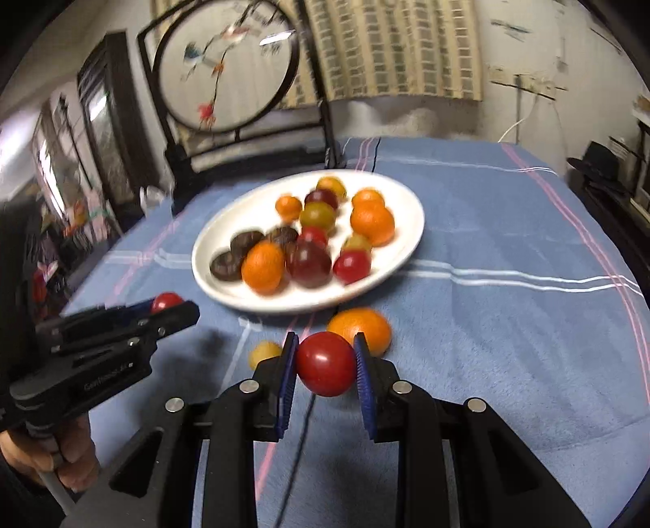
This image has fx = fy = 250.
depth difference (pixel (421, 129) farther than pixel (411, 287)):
65.8 cm
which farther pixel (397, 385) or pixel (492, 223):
pixel (492, 223)
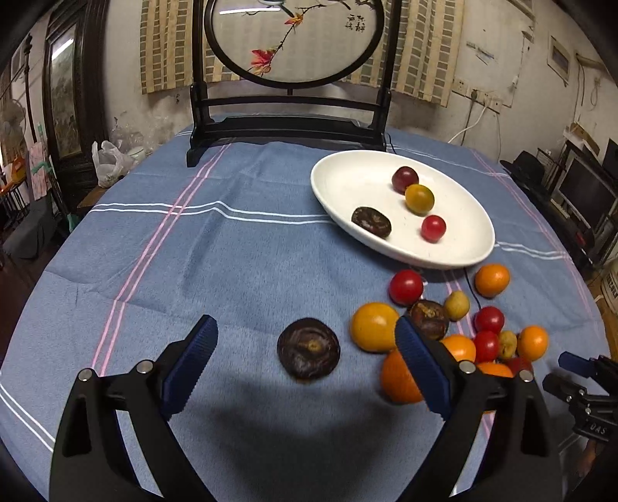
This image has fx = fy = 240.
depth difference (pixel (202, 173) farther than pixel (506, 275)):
14.7 cm
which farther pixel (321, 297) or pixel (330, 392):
pixel (321, 297)
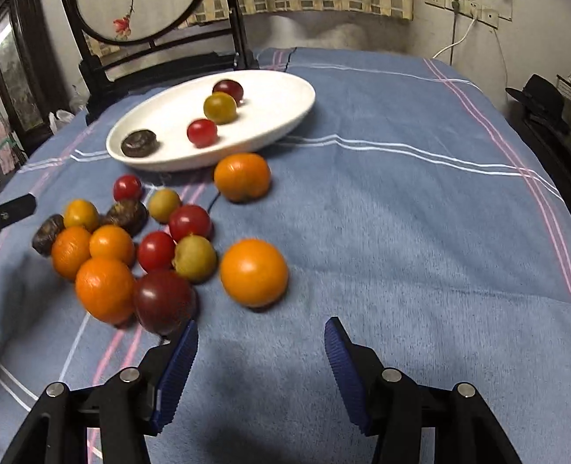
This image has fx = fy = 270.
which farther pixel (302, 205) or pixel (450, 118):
pixel (450, 118)
